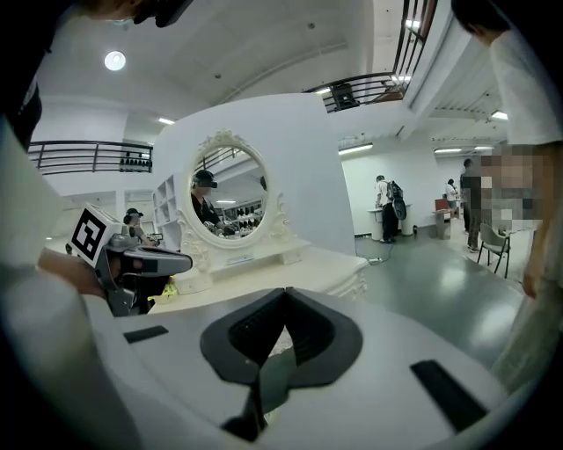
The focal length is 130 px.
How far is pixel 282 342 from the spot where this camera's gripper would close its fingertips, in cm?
48.8

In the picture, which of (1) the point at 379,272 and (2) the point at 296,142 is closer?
(2) the point at 296,142

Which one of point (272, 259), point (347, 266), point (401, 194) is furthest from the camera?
point (401, 194)

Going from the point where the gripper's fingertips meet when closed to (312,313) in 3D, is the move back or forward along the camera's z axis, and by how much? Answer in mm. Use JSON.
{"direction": "back", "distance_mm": 34}

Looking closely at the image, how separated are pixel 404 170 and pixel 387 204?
142.1 centimetres

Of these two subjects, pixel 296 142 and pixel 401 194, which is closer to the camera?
pixel 296 142

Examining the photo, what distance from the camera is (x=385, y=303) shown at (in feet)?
3.436

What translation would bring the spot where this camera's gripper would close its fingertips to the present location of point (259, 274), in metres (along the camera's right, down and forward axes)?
(-0.118, 0.208, 0.539)

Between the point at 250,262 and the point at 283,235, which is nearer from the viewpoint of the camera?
the point at 250,262

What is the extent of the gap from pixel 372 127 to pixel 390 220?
6.823ft

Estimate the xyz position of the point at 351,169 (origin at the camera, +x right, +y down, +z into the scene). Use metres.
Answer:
(1.814, -1.471, 3.262)

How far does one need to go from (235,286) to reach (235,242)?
9.64 inches

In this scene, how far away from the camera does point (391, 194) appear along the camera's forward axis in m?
2.332

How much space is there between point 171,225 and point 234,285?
198.2cm

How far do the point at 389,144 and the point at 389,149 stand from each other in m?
0.163

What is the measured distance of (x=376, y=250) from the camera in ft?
8.005

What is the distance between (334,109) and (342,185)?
2510 millimetres

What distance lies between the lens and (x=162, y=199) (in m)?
1.675

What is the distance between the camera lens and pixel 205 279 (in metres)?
0.555

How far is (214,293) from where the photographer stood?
0.505 m

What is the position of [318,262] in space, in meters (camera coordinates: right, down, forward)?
(0.174, 0.204, 0.669)

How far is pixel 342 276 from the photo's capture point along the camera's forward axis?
0.479 m

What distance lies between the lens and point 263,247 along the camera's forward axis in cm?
76.1

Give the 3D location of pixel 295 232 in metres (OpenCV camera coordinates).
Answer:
(0.073, 0.064, 0.911)

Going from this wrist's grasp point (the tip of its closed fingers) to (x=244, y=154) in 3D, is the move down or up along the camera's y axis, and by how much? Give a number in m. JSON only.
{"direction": "up", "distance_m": 0.481}

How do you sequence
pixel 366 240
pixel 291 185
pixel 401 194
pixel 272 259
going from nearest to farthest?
1. pixel 272 259
2. pixel 291 185
3. pixel 401 194
4. pixel 366 240

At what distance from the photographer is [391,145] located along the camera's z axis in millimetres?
2755
